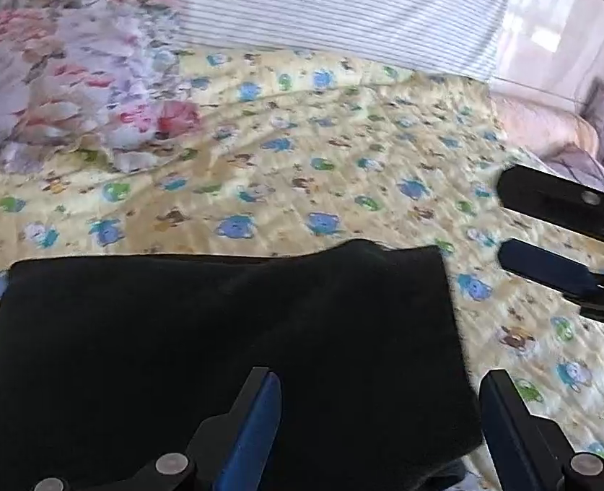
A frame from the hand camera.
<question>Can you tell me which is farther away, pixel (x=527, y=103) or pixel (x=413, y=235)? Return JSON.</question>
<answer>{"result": "pixel (x=527, y=103)"}</answer>
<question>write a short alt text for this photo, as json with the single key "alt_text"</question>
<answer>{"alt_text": "a dark piece of fabric lying on a yellow sheet with a colorful cartoon print, with gripper fingers at the edges of the view"}</answer>
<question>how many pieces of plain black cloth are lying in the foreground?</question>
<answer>just one</answer>
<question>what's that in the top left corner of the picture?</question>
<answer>it's some fabric with a pink and white floral print.</answer>
